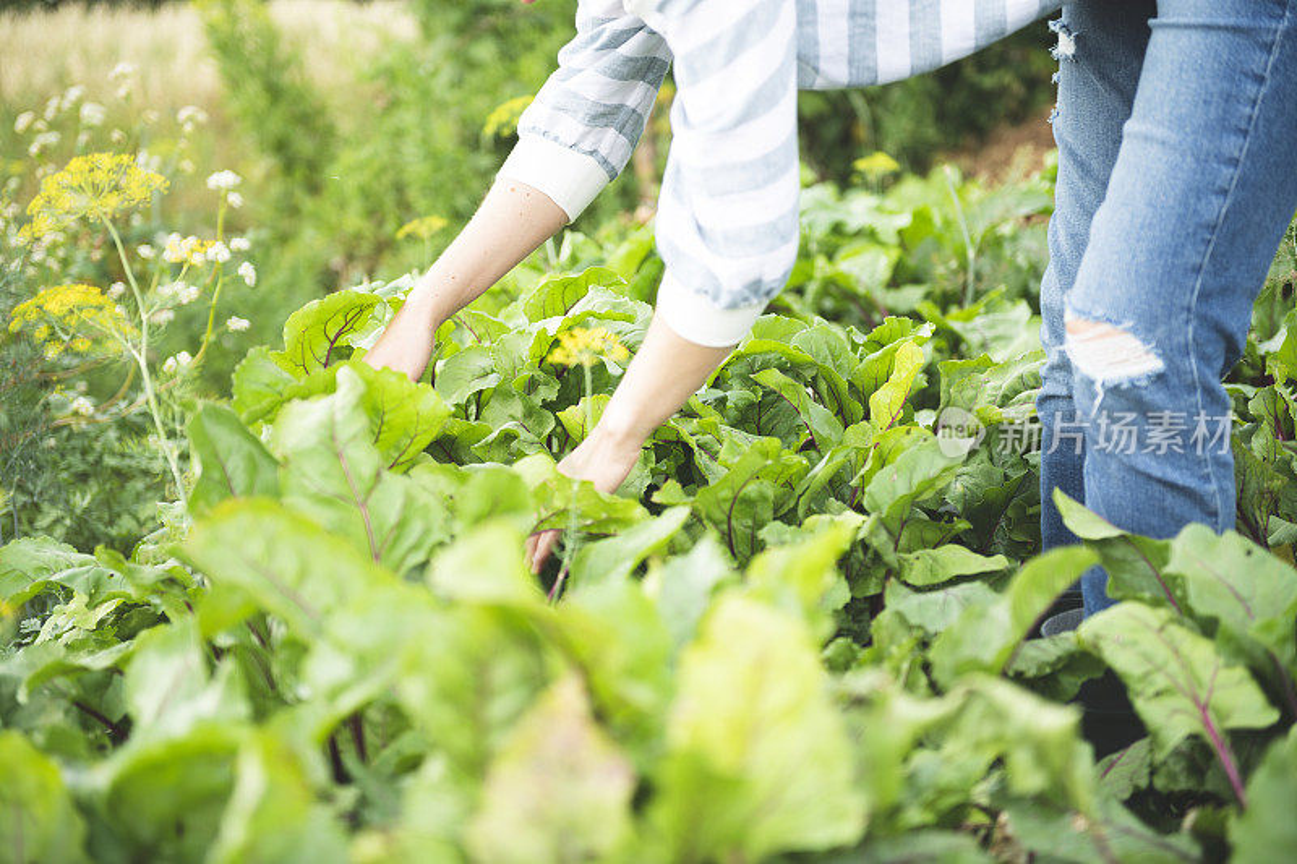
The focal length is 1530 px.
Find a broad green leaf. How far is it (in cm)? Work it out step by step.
Position in the image: (282, 563)
Edges: (195, 527), (391, 584)
Size in pixels = sqrt((391 - 195)**2 + (584 - 527)**2) = 204 px
Physical size ~ 16.3 cm
Depth = focal length * physical size / size in pixels = 1530 * 16.3 / 204 = 122.2 cm
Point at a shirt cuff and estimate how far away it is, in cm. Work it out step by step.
Position in the image: (555, 172)
Edges: (509, 153), (599, 192)
Size in pixels = sqrt((599 - 509)**2 + (192 - 153)**2) = 98 px
Physical size ~ 10.5 cm
Depth = focal length * physical size / size in pixels = 1530 * 10.5 / 98 = 163.9 cm
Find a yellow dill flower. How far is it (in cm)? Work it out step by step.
Position in the image: (91, 192)
Edges: (28, 213), (159, 174)
Size in pixels = sqrt((159 - 28)**2 + (213 - 174)**2) = 137 px
Physical size ~ 15.0 cm
Depth = focal length * physical size / size in pixels = 1530 * 15.0 / 137 = 167.5 cm
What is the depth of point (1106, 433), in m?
1.404
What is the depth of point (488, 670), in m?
1.098
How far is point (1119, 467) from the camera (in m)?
1.402
